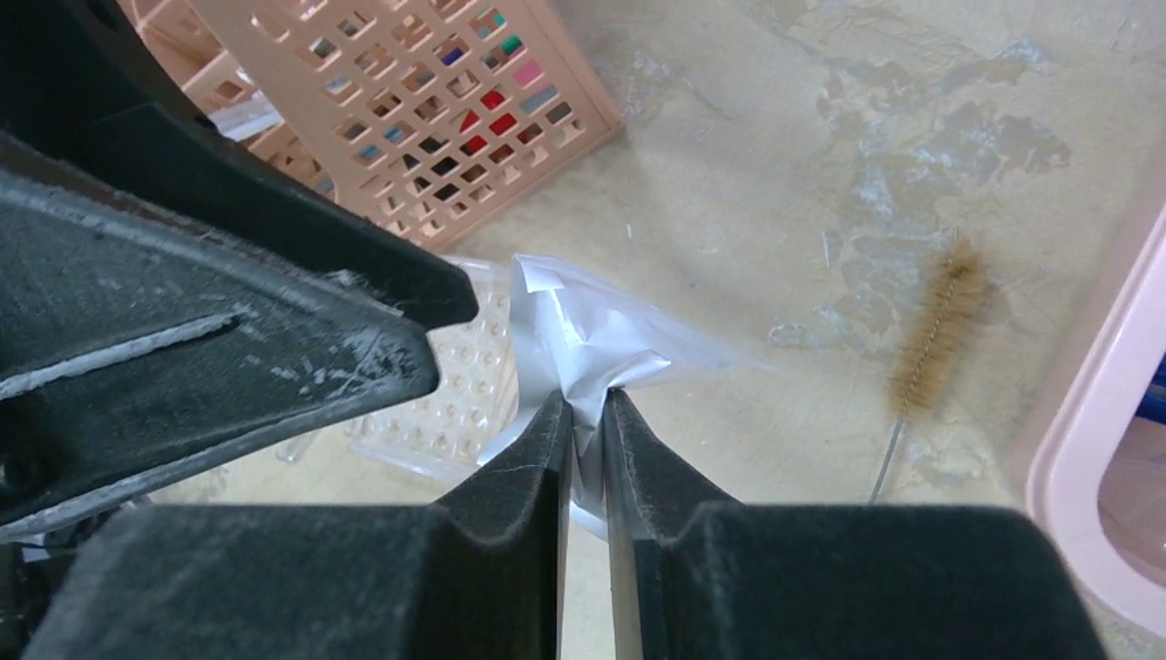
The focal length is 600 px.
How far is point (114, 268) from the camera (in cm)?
9.6
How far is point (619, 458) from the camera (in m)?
0.101
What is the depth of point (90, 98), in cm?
13.3
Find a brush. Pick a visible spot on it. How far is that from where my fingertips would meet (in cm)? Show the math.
Where the fingertips would meet: pixel (587, 401), depth ≈ 15.0 cm
Brush: pixel (957, 278), depth ≈ 30.1 cm
Ahead = object depth - fingertip depth = 30.1 - 15.0 = 15.1 cm
Right of the fingertips ≈ 18.6 cm
Down from the fingertips ≈ -4.7 cm
Total distance = √(ahead² + right² + down²) = √(15.1² + 18.6² + (-4.7)²) = 24.4 cm
